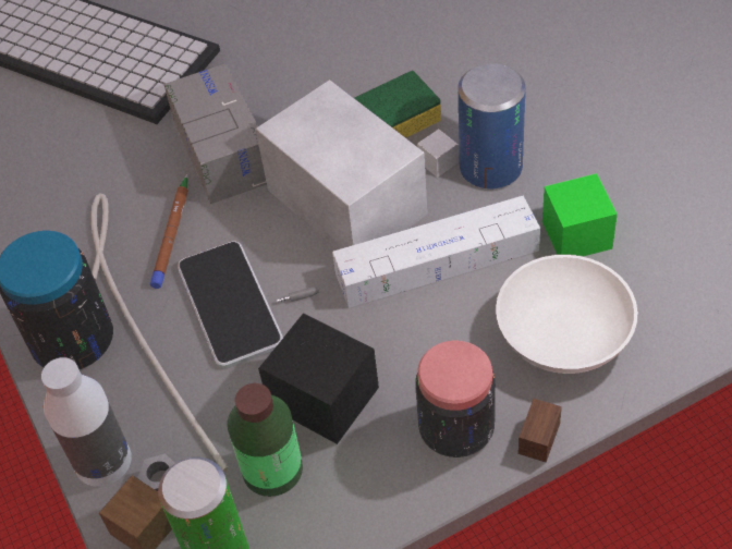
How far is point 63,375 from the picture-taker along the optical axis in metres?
1.023

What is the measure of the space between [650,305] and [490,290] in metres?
0.154

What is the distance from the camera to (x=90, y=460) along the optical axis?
1088 mm

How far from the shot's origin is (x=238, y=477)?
1121mm

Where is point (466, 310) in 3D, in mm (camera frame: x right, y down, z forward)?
(97, 35, 1212)

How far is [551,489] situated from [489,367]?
90.1cm

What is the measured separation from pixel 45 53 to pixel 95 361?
43.8cm

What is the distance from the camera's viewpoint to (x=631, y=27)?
1434mm

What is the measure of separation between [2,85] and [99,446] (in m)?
0.558

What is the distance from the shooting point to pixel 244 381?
1.182 m

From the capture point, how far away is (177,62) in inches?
56.28

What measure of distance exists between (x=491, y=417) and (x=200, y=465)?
265 millimetres

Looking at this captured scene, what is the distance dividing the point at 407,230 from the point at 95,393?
1.155 feet

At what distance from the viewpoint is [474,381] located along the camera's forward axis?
3.450 ft

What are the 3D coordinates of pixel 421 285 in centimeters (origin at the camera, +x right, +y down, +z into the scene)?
(5.4, 1.1, 123.2)

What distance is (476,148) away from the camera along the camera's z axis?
4.117 feet

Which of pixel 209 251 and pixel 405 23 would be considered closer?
pixel 209 251

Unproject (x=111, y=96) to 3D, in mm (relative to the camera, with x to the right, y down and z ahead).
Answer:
(-285, -199, 1408)

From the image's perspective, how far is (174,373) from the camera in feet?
3.916
